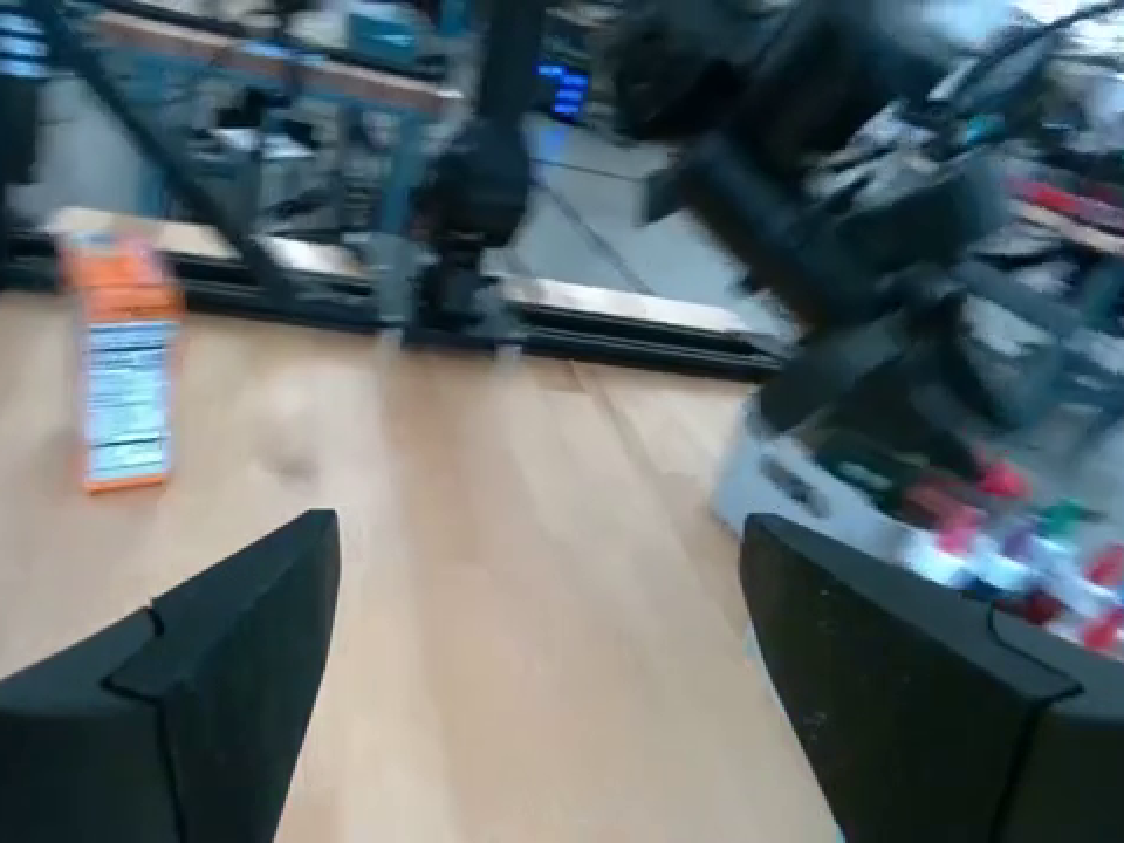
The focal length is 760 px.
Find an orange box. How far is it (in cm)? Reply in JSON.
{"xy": [118, 279], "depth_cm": 36.5}
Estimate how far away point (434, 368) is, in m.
0.630
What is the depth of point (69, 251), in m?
0.383
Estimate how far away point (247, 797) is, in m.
0.075
